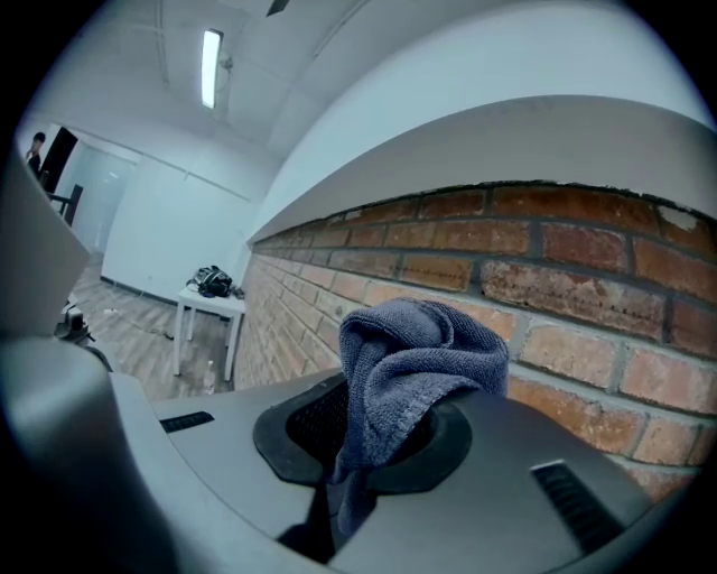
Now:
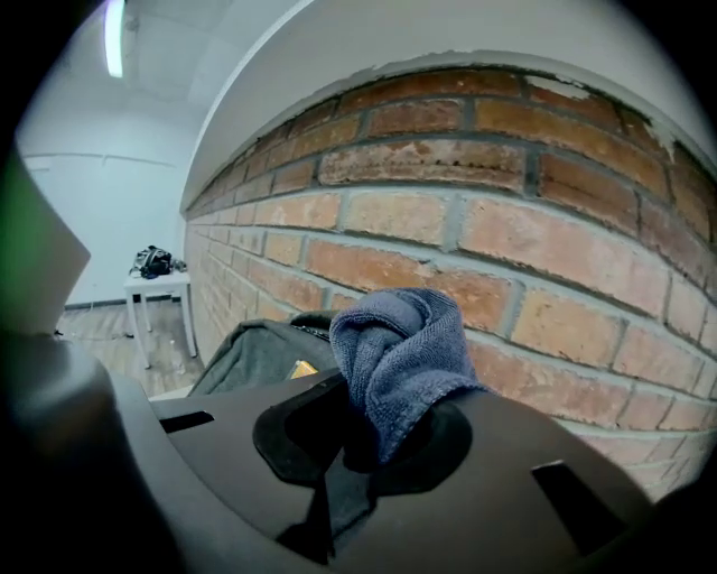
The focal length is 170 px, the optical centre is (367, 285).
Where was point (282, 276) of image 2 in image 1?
hidden
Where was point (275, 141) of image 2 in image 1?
[395, 215]
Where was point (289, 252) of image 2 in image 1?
hidden
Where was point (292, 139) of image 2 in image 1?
[427, 222]
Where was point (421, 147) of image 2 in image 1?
[599, 287]
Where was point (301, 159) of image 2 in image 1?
[447, 252]
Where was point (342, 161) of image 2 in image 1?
[516, 278]
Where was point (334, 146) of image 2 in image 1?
[500, 253]
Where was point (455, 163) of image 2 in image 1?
[624, 310]
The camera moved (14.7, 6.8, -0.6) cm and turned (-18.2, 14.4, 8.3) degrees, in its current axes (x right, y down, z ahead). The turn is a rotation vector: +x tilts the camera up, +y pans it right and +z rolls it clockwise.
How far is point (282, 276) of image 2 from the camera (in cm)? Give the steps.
Match in image 1: hidden, so can't triangulate
Estimated depth ≈ 25.0 cm
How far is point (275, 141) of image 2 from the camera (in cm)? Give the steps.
Match in image 1: (395, 215)
Lens distortion: too large to triangulate
Estimated depth ≈ 26.3 cm
